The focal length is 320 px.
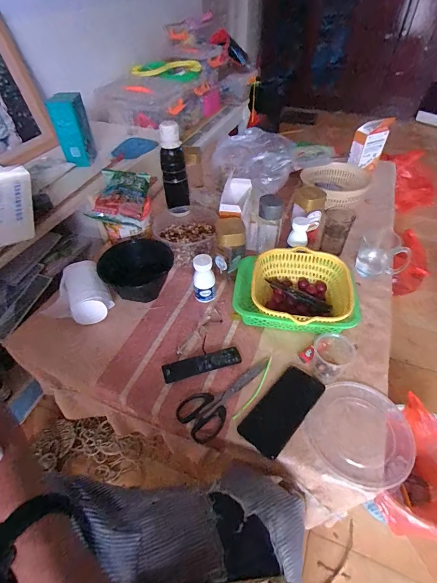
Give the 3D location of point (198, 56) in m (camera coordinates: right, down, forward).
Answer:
(-0.094, -1.101, 1.497)

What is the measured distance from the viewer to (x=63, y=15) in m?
1.075

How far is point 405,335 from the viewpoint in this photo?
3.946 feet

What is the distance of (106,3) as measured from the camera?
1.208m

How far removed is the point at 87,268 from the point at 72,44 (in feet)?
3.209

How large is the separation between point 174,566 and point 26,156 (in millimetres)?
1114

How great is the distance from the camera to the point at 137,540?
393mm

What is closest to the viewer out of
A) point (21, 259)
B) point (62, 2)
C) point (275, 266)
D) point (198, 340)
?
point (198, 340)

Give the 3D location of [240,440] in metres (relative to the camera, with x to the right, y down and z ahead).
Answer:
(0.037, 0.242, 0.520)

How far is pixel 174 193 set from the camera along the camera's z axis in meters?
0.912

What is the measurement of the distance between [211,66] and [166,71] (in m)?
0.234

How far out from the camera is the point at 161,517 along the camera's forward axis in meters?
0.413

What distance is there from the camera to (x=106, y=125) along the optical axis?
119.6cm

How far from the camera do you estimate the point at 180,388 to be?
1.921 ft

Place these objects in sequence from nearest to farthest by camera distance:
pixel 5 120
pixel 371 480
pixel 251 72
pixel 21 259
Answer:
pixel 371 480, pixel 21 259, pixel 5 120, pixel 251 72

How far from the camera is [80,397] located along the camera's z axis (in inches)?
26.23

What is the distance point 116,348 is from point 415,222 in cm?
163.2

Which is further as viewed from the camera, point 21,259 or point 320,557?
point 21,259

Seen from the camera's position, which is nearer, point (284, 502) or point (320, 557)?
point (284, 502)

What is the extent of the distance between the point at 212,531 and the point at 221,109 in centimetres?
170.6

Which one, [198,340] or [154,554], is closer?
[154,554]

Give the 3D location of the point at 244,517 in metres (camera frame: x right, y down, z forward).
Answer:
(0.033, 0.282, 0.400)

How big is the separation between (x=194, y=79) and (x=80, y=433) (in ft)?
4.530
